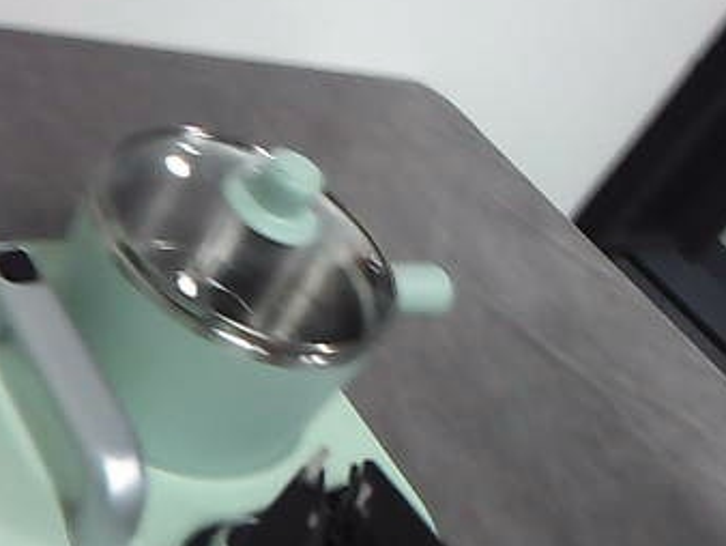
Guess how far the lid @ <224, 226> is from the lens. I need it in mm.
467 mm
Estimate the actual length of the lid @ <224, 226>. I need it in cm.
15.1 cm
